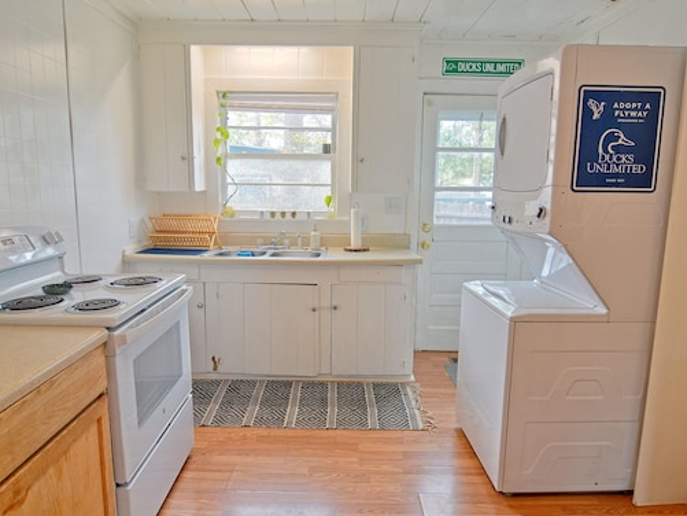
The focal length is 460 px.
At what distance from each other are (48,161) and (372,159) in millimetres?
1900

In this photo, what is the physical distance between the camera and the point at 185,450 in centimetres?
217

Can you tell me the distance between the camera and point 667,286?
1846 mm

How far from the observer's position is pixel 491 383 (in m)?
2.07

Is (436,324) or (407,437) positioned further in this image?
(436,324)

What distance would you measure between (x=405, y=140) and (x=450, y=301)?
133 cm

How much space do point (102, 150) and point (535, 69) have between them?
231 centimetres

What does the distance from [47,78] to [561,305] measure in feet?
8.35

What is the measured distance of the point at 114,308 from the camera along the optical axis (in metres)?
1.59

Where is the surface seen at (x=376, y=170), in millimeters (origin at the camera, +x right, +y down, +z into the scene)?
(225, -600, 3214)

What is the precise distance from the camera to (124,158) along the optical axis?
2961mm

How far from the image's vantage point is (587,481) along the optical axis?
2.02 m

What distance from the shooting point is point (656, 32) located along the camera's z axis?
2462 millimetres

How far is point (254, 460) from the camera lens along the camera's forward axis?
7.37ft

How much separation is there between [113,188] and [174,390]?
1.45m

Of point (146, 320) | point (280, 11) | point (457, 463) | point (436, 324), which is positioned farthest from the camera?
point (436, 324)

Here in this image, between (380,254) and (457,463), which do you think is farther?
(380,254)

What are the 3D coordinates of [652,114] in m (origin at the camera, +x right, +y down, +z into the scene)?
(1.18, -0.55, 1.79)

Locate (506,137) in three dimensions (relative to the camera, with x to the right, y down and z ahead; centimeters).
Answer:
(76, -56, 217)

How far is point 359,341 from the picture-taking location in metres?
3.09

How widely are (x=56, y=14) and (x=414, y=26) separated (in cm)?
205

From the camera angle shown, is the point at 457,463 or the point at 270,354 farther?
the point at 270,354

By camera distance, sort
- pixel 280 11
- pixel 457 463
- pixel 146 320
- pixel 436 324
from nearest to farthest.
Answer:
1. pixel 146 320
2. pixel 457 463
3. pixel 280 11
4. pixel 436 324
